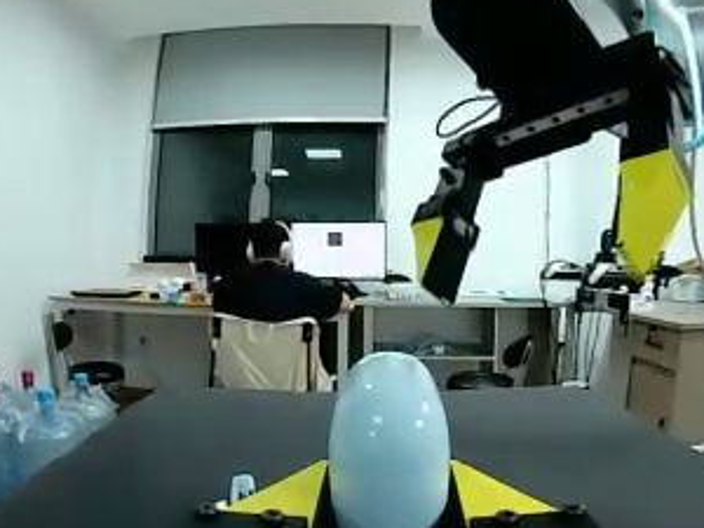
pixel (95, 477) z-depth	38.9 cm
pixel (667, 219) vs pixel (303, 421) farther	pixel (303, 421)
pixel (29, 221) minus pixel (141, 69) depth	-86.5 cm
